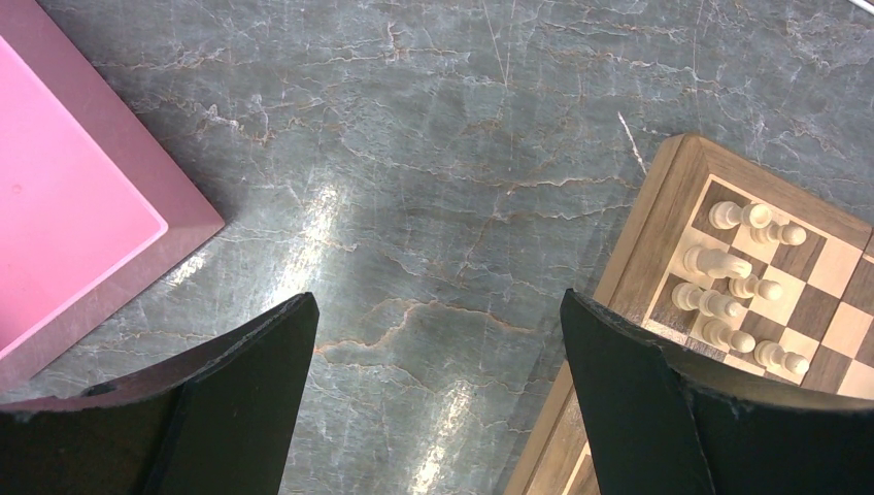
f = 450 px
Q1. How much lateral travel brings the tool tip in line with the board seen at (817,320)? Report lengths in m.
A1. right 0.243 m

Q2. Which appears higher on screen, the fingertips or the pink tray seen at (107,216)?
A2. the pink tray seen at (107,216)

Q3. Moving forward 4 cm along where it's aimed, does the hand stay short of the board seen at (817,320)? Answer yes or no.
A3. yes

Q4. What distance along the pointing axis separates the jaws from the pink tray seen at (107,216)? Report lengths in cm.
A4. 9.1 cm

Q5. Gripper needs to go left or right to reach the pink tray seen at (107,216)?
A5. left

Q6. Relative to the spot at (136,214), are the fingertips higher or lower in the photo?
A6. lower

